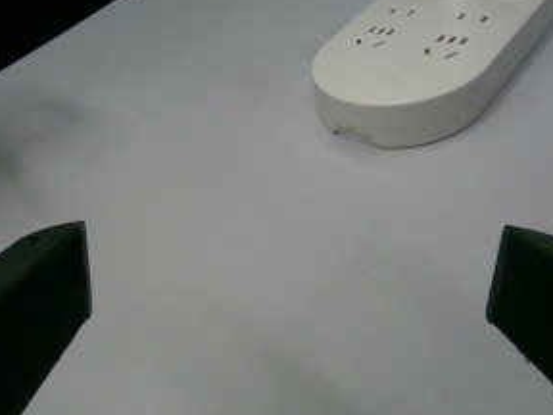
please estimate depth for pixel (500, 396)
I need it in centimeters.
14.4cm
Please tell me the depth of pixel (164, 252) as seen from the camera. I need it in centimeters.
22.6cm
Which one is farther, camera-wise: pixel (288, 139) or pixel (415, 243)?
Pixel (288, 139)
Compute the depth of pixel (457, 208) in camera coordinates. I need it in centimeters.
19.7cm
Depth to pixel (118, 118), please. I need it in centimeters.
33.7cm
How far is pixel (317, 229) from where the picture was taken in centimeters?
21.0cm
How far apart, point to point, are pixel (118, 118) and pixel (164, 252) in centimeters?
16.5cm
